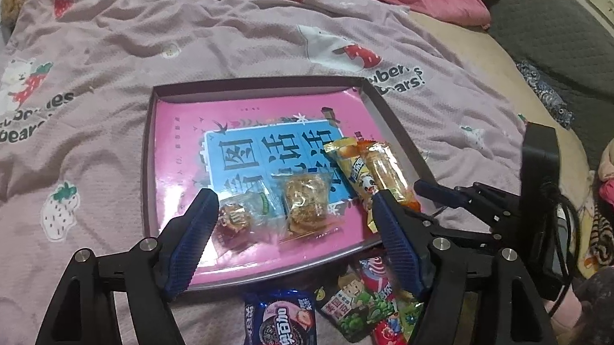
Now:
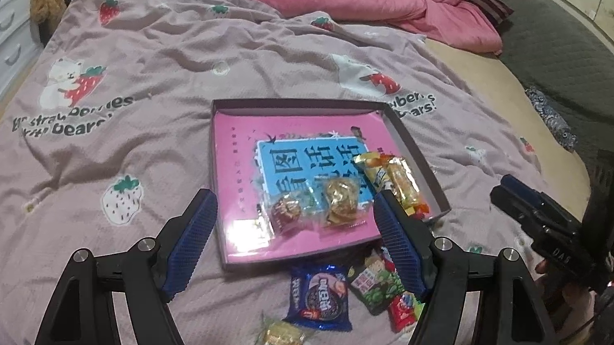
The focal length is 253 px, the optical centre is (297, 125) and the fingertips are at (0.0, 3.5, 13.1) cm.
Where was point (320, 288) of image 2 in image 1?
[278, 319]
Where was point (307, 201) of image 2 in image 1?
[260, 207]
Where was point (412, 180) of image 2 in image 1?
[398, 171]
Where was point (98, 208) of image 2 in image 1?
[38, 222]
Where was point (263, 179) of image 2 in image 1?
[209, 180]
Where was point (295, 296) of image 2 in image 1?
[249, 327]
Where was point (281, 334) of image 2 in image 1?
out of view
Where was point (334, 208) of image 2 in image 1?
[295, 215]
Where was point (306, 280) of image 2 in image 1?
[260, 310]
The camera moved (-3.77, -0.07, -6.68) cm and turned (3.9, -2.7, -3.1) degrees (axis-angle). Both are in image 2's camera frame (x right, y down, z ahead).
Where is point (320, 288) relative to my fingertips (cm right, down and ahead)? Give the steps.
Match in image 1: (278, 319)
Lens distortion: too large to triangulate
Depth ≈ 20.8 cm
Right of the camera ≈ 2.2 cm
Down from the camera ≈ 15.7 cm
Offset = (right, down, depth) - fingertips = (2.2, 15.7, 20.8) - (0.0, 3.5, 13.1) = (2.2, 12.2, 7.7) cm
Is that point where the fingertips would close? no
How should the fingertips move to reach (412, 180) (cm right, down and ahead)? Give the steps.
Match in image 1: (398, 171)
Lens distortion: too large to triangulate
Depth ≈ 31.9 cm
Right of the camera ≈ 15.8 cm
Down from the camera ≈ 7.5 cm
Offset = (right, down, depth) - fingertips = (15.8, 7.5, 31.9) - (0.0, 3.5, 13.1) = (15.8, 4.0, 18.8) cm
Is that point where the fingertips would close? no
